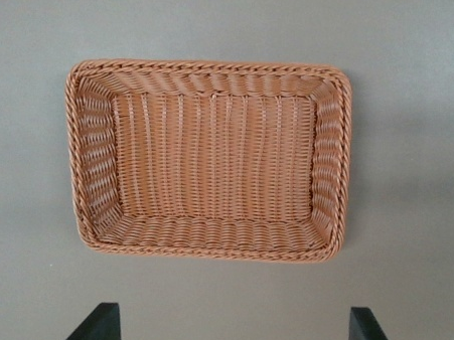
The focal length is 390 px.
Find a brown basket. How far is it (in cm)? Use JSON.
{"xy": [217, 160], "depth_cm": 53.9}
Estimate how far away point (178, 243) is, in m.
0.519
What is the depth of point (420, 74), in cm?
50.6
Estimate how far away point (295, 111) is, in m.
0.519
